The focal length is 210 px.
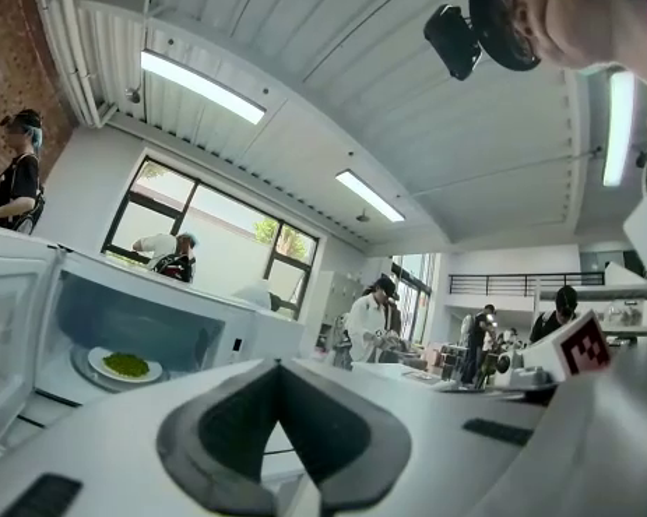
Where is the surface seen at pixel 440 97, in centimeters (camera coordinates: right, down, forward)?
(92.3, -116.4, 129.7)

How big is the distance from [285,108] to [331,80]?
1.646ft

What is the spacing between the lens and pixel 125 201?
5.929ft

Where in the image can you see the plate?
(105, 369)

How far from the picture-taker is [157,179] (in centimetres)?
207.5

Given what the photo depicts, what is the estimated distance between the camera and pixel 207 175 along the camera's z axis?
7.803 feet

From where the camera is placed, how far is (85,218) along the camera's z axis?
55.90 inches

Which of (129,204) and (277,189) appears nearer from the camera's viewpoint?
(129,204)

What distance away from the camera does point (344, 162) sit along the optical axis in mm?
2248

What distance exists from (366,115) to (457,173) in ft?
3.732

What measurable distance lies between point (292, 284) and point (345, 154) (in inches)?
82.51

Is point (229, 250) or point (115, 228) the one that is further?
point (229, 250)

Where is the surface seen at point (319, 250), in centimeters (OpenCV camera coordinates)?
(-6.7, -13.0, 358.9)

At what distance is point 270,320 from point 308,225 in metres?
3.170

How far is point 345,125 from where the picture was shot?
1608mm

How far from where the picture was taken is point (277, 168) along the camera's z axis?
8.280 feet

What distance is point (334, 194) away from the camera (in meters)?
2.898
